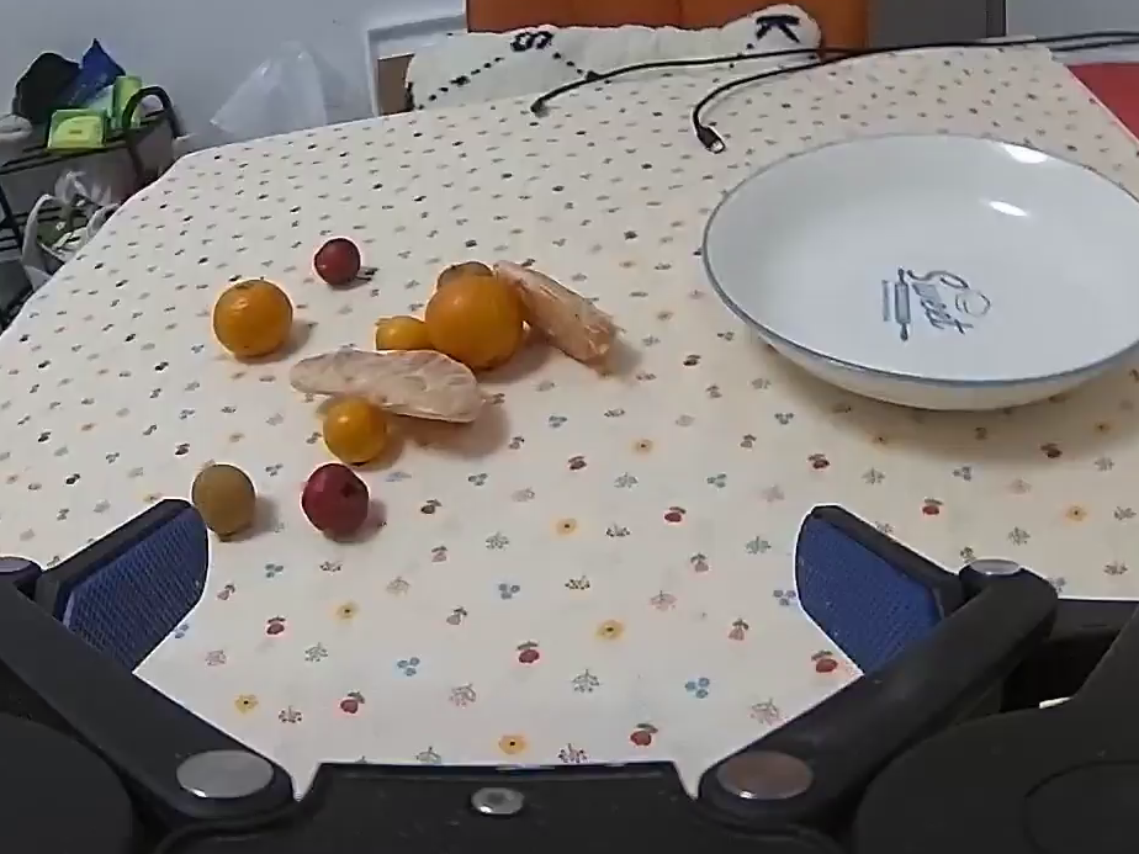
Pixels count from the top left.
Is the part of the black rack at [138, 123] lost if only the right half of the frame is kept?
yes
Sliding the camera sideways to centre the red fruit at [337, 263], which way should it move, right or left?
left
